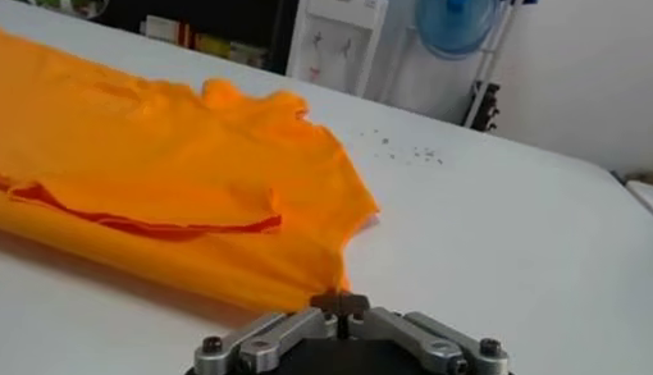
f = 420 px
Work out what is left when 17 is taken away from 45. Taking 17 away from 45 leaves 28.
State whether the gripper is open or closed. Closed, or nearly so.
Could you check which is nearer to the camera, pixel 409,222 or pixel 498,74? Pixel 409,222
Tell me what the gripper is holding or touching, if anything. The gripper's tips are at the edge of the orange fabric and seem to be pinching it.
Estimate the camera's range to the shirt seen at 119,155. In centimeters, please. Roughly 34.2 centimetres
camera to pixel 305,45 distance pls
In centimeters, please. Roughly 151.1 centimetres
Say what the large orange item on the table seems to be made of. It seems to be made of soft cloth.
